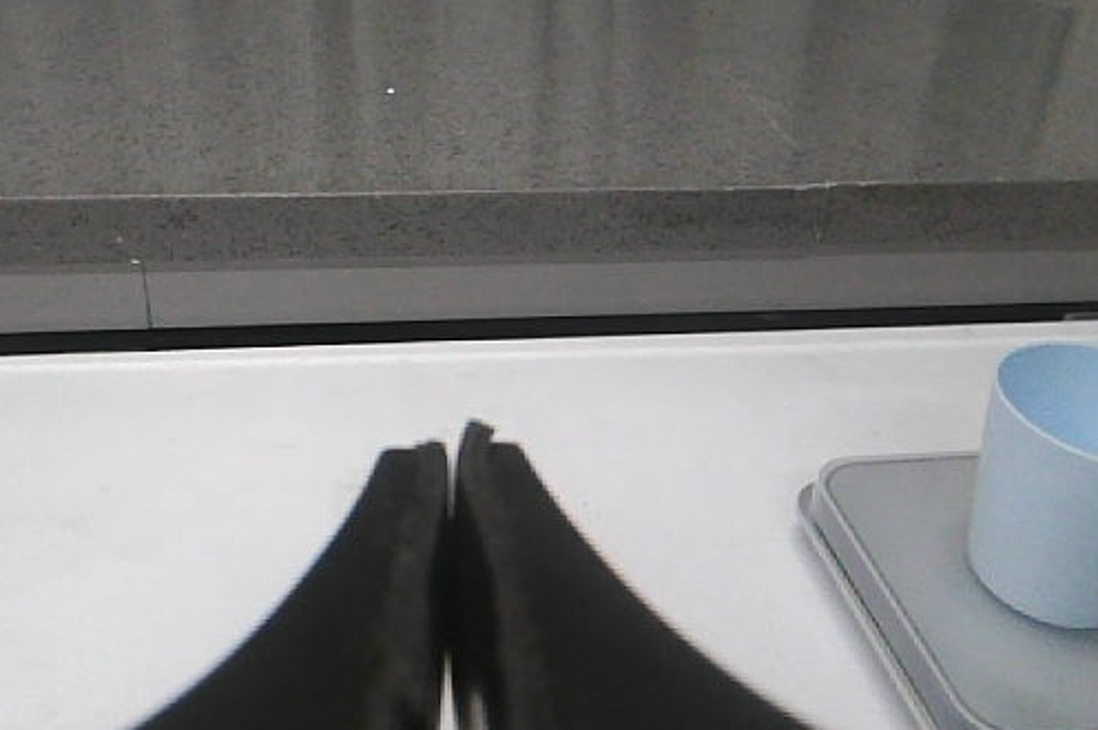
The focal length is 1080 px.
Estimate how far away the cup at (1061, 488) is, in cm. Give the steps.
True span ~ 10.0 cm
Opposite edges: (1061, 343), (1061, 624)
Span in the image = 624 - 343 = 281 px
Distance from the camera = focal length * true span / span in the image = 1080 * 10.0 / 281 = 38.4 cm
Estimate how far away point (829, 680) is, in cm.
41.9
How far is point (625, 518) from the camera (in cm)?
49.6
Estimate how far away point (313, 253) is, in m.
0.583
